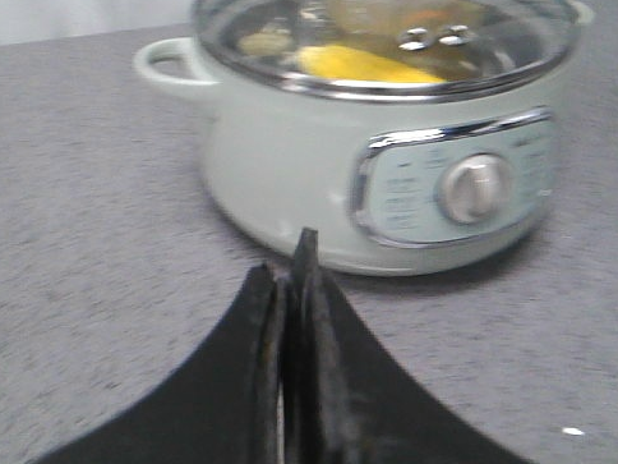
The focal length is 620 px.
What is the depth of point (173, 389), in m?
0.076
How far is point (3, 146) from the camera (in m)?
0.532
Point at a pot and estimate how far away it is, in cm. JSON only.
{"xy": [424, 150], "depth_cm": 30.9}
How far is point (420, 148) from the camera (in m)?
0.308
